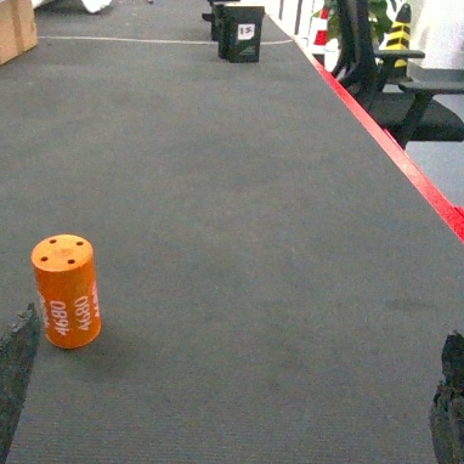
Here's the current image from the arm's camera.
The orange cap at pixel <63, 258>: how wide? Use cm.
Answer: 4.4
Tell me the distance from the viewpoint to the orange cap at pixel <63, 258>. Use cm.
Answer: 35.9
